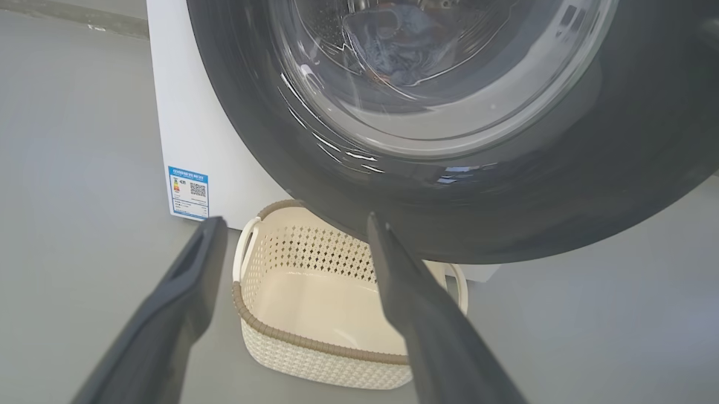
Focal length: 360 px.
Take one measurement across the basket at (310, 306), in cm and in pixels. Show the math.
Physical size ≈ 24.5 cm
Edges: (273, 205), (340, 386)
Size in pixels = √((340 − 273)² + (386 − 205)²) = 193 px
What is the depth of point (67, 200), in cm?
63.7
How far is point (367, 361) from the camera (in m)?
0.377
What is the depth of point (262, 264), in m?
0.558
